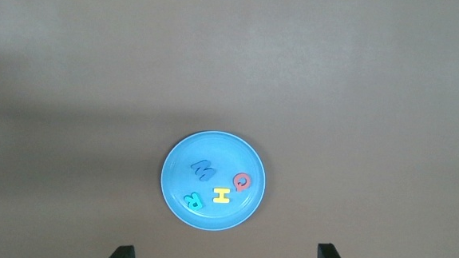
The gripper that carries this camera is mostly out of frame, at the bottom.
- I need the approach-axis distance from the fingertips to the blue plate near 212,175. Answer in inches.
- 17.1 in forward.
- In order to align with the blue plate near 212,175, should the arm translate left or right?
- Left, judging by the image.
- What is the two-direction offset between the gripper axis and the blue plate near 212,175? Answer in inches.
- Move 2.1 in left and 2.6 in down.
